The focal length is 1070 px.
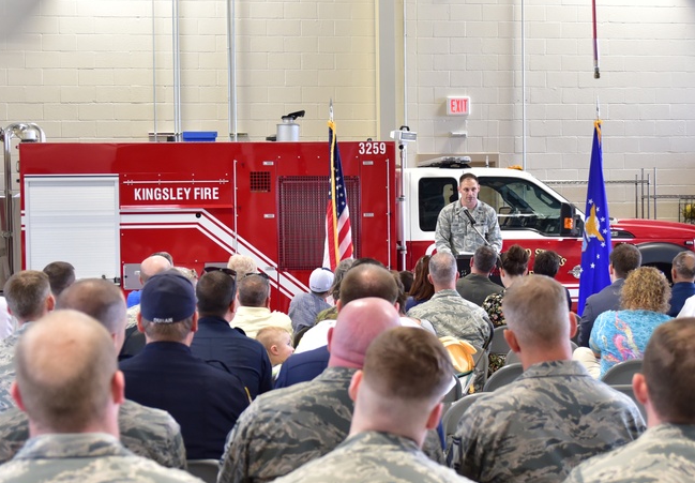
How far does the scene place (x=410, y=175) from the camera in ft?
40.5

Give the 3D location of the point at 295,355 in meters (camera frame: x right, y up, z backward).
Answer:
(-0.23, -0.49, -4.64)

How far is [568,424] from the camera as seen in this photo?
333cm

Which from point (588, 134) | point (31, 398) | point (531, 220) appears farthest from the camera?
point (588, 134)

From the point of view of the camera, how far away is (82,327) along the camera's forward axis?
2298 mm

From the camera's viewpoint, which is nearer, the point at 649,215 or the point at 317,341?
the point at 317,341

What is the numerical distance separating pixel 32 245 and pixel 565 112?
8.01 meters

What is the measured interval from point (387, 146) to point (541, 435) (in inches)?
363

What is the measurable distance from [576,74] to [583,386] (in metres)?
12.9

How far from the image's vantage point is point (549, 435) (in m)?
3.30

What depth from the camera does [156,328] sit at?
402 centimetres

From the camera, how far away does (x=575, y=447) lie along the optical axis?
330 cm

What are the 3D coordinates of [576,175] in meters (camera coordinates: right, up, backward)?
(3.32, 0.97, -15.77)

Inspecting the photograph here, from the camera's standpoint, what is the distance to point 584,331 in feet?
24.1

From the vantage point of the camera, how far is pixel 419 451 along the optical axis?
2502 mm

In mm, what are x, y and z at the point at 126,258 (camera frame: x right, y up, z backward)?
(-2463, -192, -11861)

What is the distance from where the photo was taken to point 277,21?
15.0 meters

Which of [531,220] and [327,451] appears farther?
[531,220]

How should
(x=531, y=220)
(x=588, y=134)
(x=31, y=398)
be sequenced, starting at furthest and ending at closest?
(x=588, y=134) > (x=531, y=220) > (x=31, y=398)

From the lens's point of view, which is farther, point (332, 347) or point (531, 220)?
point (531, 220)

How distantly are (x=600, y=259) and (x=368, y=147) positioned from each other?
3747 mm

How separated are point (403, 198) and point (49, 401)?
1027cm

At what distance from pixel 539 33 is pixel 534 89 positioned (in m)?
0.80
